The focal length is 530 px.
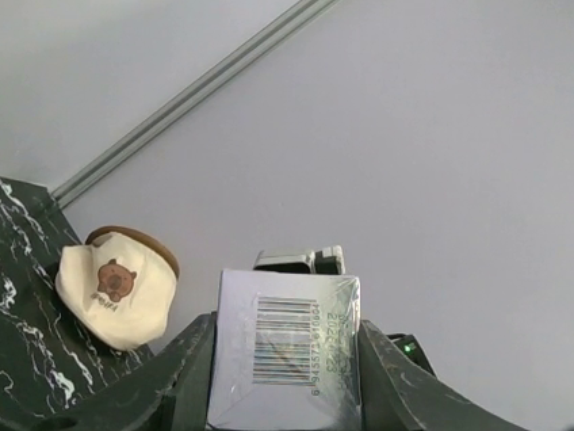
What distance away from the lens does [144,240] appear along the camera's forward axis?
2.811 ft

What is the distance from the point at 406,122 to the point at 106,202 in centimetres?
57.7

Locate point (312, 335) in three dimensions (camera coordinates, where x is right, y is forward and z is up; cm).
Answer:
(0.6, 12.7, -2.9)

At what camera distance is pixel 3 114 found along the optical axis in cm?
73.7

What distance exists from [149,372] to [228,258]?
88.6 centimetres

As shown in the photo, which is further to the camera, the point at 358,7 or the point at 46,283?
the point at 358,7

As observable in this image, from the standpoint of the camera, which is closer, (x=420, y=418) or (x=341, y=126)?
(x=420, y=418)

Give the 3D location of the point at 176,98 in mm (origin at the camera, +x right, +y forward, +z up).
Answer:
(-201, 987, 212)

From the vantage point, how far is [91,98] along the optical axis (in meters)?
0.831

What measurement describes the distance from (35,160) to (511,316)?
33.05 inches

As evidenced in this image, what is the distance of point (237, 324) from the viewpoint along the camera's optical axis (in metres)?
0.128

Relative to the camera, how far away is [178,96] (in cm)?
98.7

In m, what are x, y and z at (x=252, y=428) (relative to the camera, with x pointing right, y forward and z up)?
(-0.007, 0.110, -0.046)

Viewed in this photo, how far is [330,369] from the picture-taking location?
12.1 centimetres

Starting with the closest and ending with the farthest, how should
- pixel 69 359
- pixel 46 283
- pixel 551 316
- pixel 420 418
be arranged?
pixel 420 418, pixel 69 359, pixel 46 283, pixel 551 316

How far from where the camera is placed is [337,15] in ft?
3.169

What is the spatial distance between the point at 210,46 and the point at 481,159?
49.6 centimetres

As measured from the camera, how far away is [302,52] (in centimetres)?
97.4

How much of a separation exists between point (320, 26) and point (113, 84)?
0.379 meters

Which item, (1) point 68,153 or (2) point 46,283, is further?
(1) point 68,153

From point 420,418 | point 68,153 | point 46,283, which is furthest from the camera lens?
point 68,153

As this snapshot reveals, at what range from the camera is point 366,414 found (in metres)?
0.107

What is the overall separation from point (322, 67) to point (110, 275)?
51.3 centimetres
